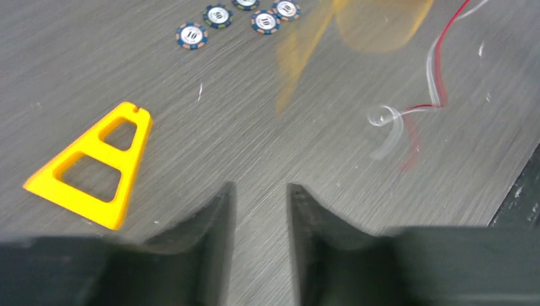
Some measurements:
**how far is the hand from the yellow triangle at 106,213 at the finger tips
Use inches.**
8.0 inches.

